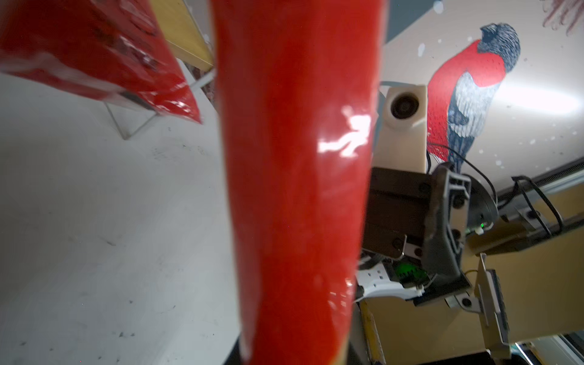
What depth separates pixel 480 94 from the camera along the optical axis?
0.496 m

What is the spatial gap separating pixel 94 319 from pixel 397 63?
2.137 feet

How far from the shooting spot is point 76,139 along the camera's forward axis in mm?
224

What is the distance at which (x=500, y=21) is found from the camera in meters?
0.436

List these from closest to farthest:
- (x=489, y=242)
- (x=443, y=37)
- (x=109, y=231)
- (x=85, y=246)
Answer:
(x=85, y=246) < (x=109, y=231) < (x=443, y=37) < (x=489, y=242)

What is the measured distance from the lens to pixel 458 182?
0.135 metres

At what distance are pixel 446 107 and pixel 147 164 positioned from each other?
0.655 metres

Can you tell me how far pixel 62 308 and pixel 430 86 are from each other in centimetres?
70.0

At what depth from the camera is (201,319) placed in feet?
0.845

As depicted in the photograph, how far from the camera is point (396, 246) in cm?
15.9

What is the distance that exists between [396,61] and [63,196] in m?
0.626

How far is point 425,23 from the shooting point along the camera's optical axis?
0.454m

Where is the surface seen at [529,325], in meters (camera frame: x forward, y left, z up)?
(0.833, -0.945, -0.533)

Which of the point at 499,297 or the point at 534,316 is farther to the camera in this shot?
the point at 534,316

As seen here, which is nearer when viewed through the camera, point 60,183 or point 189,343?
point 60,183

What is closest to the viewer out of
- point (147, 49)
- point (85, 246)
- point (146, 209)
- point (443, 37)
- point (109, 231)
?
point (147, 49)

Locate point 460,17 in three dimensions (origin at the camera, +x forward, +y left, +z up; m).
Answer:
(0.442, -0.368, 0.338)

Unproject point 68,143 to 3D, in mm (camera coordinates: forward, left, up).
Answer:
(217, 239, 39)

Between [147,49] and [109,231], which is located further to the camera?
[109,231]

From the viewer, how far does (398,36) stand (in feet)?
1.542

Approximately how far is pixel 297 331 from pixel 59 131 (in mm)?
304

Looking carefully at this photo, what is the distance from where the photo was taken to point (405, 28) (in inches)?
18.20

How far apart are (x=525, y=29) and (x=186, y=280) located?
78.5 cm
